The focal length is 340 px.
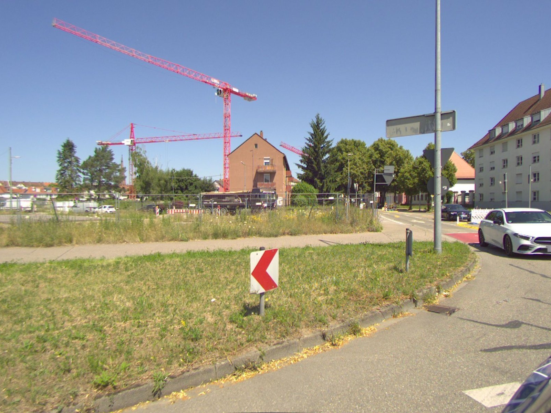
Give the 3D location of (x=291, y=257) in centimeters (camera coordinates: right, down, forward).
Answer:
(40, 127, 878)

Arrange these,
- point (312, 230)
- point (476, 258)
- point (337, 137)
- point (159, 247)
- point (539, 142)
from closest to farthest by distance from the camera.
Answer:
1. point (476, 258)
2. point (159, 247)
3. point (312, 230)
4. point (539, 142)
5. point (337, 137)

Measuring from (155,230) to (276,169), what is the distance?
44.3m

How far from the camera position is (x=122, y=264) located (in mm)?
8120

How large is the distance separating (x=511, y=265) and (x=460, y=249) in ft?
5.54

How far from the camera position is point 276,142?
190ft

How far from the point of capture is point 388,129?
418 inches

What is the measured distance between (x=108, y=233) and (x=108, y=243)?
16.5 inches

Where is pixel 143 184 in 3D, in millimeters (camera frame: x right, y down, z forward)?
(-26923, -4268, 69285)

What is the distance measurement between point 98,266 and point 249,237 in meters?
7.25

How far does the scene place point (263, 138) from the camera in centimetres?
5814

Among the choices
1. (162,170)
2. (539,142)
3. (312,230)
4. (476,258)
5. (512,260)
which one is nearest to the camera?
(476,258)

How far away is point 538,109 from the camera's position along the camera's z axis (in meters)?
54.1

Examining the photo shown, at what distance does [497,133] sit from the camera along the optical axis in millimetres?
63132

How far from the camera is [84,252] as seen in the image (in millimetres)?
10844

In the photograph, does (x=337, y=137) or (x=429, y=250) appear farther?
(x=337, y=137)

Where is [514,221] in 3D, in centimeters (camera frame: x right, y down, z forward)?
(742, 45, 1076)

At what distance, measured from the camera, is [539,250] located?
9.56 meters

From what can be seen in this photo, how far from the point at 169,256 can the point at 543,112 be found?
5965cm

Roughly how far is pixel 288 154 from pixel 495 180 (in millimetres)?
38790

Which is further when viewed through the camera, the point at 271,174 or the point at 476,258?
the point at 271,174

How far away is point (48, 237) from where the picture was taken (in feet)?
40.3

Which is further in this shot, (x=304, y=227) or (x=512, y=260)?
(x=304, y=227)
